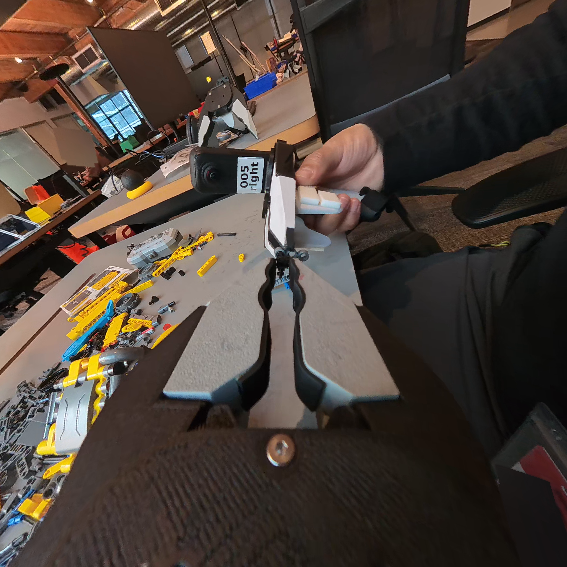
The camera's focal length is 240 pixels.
> When you look at this picture and think about how far things are from the camera, which would you say is nearer, the spot at pixel <178, 372> or the grey block at <156, 245>?
The spot at pixel <178, 372>.
> What's the spatial distance between the grey table at <239, 220> and the grey block at <156, 245> in mm?
~160 millimeters.
> Is it the case that the grey table at <239, 220> lies farther from the camera than the spot at pixel <140, 136>? (yes/no)
No.
> ok so the spot at pixel <534, 368> and the booklet at <89, 291>, which one is further away from the camera in this shot
The booklet at <89, 291>.
> the camera and the spot at pixel <245, 111> more than 1000 millimeters apart? (yes/no)
No.
> The spot at pixel <534, 368> is how far from the booklet at <89, 291> in mm?
~684 millimeters.
> In this picture, how far from the camera is the spot at pixel <375, 299> in mm?
~335 millimeters.
